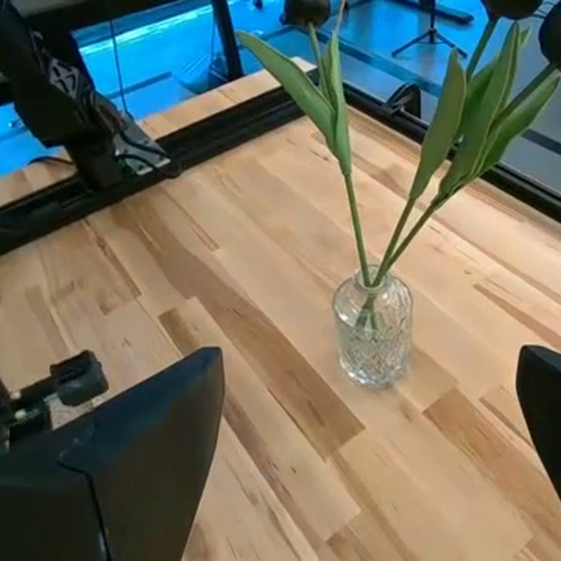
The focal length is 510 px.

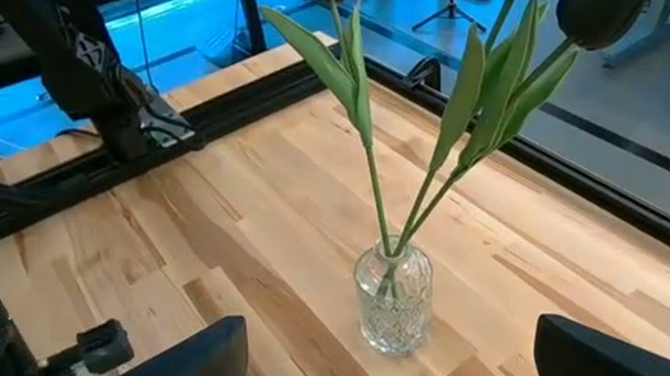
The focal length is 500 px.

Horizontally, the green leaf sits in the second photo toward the right.
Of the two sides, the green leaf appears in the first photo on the right.
